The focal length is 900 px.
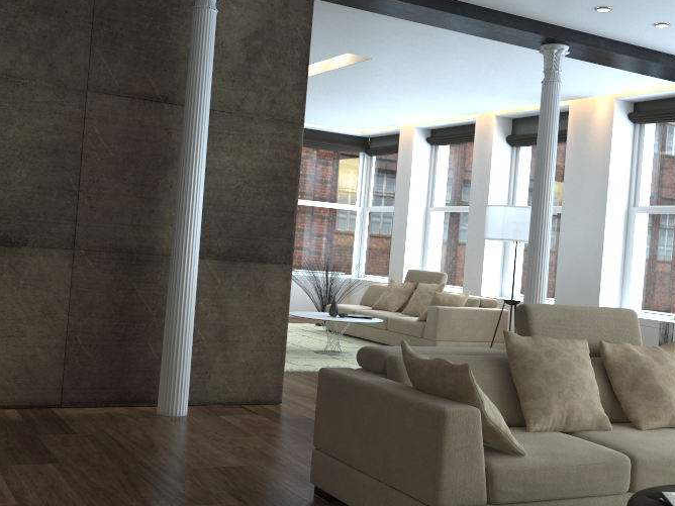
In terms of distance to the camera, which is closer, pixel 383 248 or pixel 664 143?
pixel 664 143

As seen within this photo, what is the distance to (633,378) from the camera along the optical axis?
14.6 feet

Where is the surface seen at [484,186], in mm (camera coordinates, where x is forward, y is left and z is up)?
(11571, -1901, 863)

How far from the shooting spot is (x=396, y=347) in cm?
421

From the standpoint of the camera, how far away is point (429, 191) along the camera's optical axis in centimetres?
1322

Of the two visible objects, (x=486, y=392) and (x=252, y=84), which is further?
(x=252, y=84)

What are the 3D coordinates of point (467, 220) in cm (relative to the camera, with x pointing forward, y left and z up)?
(1239, -180, 45)

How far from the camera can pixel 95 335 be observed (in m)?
5.73

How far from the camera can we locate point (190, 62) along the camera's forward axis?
5.70 metres

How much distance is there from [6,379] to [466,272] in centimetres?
734

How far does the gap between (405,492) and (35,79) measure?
3527mm

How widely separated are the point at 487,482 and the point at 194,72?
337cm

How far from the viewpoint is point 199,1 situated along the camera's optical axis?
569 cm

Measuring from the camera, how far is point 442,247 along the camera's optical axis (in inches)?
507

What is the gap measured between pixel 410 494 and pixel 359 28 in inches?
195

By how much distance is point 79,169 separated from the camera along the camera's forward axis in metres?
5.63

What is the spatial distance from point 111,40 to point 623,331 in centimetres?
357

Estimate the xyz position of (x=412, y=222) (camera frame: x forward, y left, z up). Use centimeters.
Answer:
(1314, -110, 45)

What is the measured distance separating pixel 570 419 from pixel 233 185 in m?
2.97

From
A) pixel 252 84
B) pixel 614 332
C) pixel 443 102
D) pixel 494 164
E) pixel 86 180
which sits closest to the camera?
pixel 614 332

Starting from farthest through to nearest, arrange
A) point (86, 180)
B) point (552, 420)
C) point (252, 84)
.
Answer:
point (252, 84) → point (86, 180) → point (552, 420)

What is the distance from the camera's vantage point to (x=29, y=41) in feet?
17.9

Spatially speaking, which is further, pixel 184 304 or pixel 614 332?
pixel 184 304
